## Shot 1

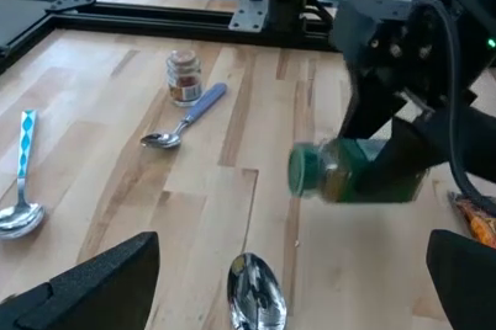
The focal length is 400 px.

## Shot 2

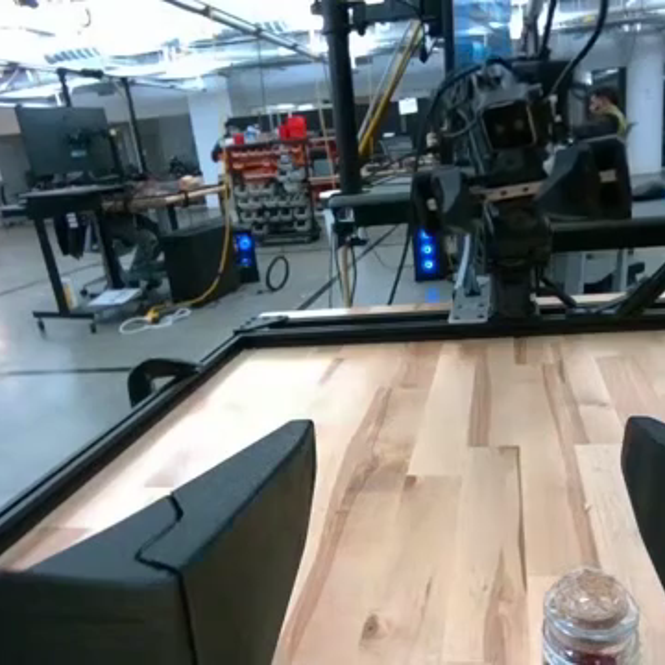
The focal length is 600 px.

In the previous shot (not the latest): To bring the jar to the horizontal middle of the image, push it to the left.
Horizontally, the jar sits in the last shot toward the right.
